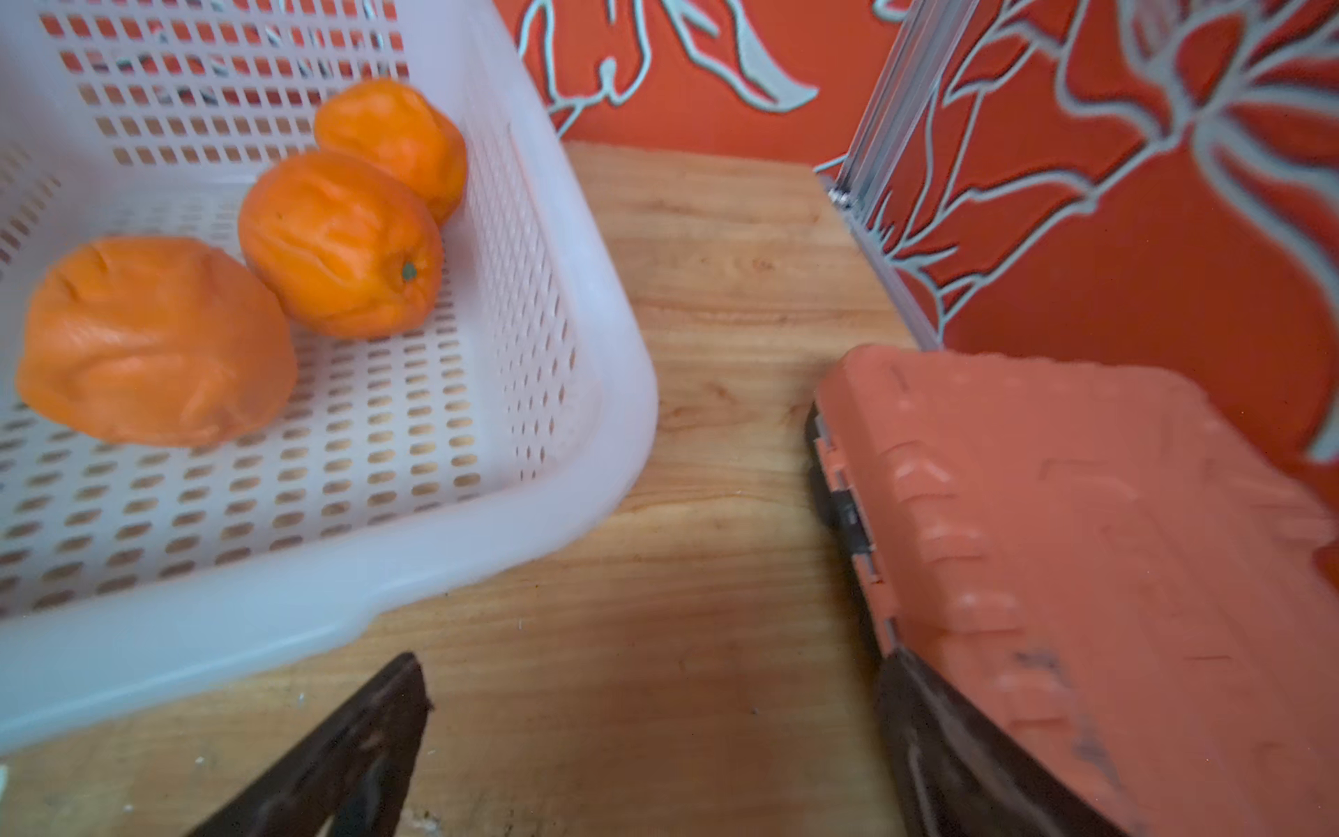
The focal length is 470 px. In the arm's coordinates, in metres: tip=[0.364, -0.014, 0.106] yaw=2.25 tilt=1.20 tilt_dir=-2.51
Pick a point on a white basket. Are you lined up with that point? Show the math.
White basket: at (155, 97)
Where the gripper would land, going straight down: (625, 745)
Gap right in the image: about -0.287 m
Gap up in the image: about 0.269 m
Image right, in the arm's axes = (cos(yaw), sin(yaw)) = (cos(2.25), sin(2.25)) = (-0.628, 0.778)
Image up, in the arm's axes = (-sin(yaw), cos(yaw)) = (-0.778, -0.628)
Move = gap right * image right + gap up * image up = -0.287 * (-0.628, 0.778) + 0.269 * (-0.778, -0.628) = (-0.029, -0.392) m
New position = tip + move = (0.364, -0.014) + (-0.029, -0.392) = (0.335, -0.406) m
Length of the move = sqrt((-0.029)^2 + (-0.392)^2) = 0.393 m
Lined up (within 0.02 m)? 0.393 >= 0.02, so no
